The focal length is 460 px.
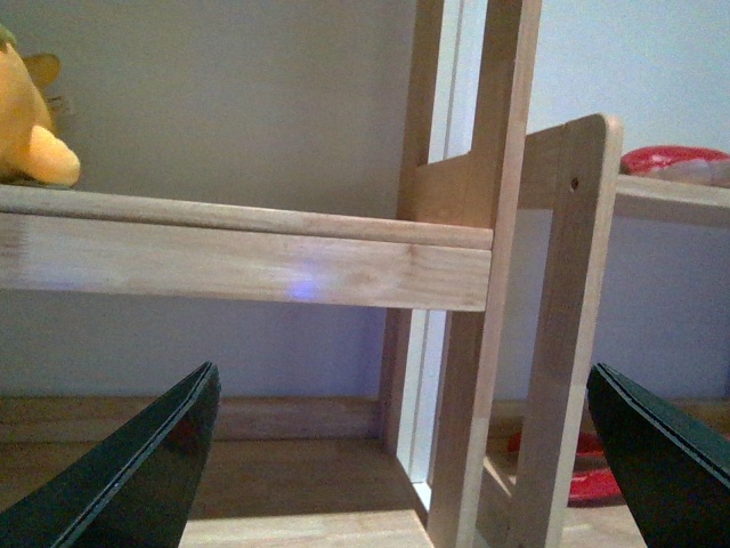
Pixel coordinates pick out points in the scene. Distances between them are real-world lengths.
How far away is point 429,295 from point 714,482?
30.1 cm

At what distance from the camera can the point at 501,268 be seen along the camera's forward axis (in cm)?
38.2

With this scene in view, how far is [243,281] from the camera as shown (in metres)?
0.339

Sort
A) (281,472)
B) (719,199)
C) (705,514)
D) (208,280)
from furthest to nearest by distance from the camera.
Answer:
(281,472), (719,199), (208,280), (705,514)

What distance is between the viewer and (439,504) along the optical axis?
464 millimetres

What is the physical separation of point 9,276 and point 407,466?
1.793ft

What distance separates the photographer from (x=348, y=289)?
0.359 meters

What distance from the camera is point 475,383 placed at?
397mm

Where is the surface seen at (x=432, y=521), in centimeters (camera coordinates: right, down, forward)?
(7.3, 25.9, 48.1)

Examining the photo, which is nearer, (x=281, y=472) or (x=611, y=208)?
(x=611, y=208)

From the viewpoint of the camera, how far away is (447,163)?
0.496 m

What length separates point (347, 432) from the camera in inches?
27.83

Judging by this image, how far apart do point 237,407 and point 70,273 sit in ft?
1.336

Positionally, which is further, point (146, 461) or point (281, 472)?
point (281, 472)

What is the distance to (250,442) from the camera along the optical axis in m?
0.665

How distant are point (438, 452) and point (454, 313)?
0.504 ft

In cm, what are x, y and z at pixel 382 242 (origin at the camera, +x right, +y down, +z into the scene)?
(1.4, -2.8, 35.7)

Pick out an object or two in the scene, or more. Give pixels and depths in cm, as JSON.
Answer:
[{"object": "red plate", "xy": [673, 159], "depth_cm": 48.1}]
